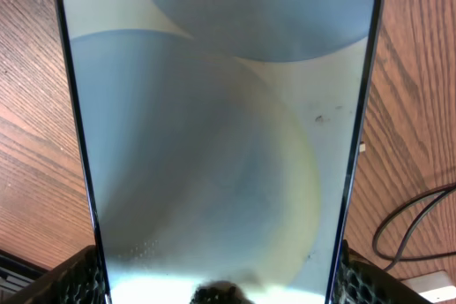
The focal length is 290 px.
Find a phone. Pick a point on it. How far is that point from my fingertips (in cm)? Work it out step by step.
Where the fingertips would meet: at (220, 261), depth: about 9.5 cm
Phone: at (219, 85), depth: about 6.5 cm
Forward = object depth - fingertip depth = 6.5 - 9.5 = -3.0 cm
Right of the fingertips: about 0.0 cm
Down from the fingertips: about -5.0 cm
Total distance = sqrt(forward^2 + right^2 + down^2) = sqrt((-3.0)^2 + 0.0^2 + (-5.0)^2) = 5.8 cm
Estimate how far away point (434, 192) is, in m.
0.30
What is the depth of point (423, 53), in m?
0.20
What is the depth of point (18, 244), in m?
0.35
